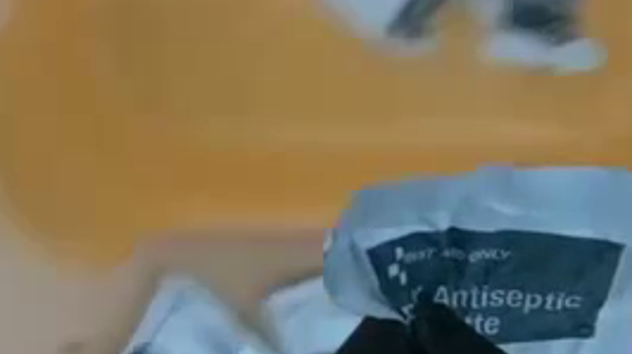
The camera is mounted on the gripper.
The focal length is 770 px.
Operator: Which one is closer up, point (267, 212) or point (569, 98)?
Robot: point (267, 212)
Operator: Which one is closer up, point (29, 193) or point (471, 115)?
Robot: point (29, 193)
Operator: Which one is closer up, point (3, 243) or point (350, 269)?
Robot: point (350, 269)
Operator: I'd like the distance from the camera to point (257, 276). Use millimetres. Roughly is fine.
Robot: approximately 253 mm
Operator: Estimate the true distance between point (29, 193) and point (350, 269). Use millimetres. Roughly is fine.
Robot: approximately 89 mm
